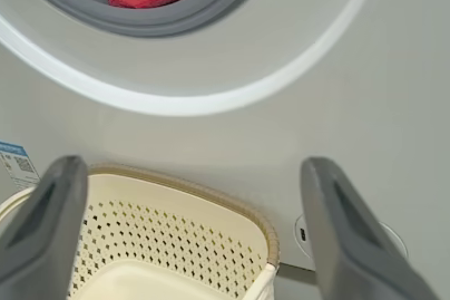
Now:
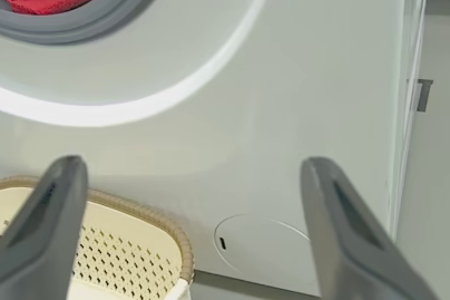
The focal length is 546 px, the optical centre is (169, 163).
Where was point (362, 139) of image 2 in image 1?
out of view
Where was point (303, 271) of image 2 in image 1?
hidden
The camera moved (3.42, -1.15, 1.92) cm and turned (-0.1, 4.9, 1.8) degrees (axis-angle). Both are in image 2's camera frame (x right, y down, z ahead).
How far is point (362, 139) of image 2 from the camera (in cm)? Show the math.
Same point in image 1: out of view, so can't triangulate
Estimated depth ≈ 38.6 cm
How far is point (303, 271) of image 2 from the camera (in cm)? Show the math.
Same point in image 1: hidden, so can't triangulate
Estimated depth ≈ 49.8 cm
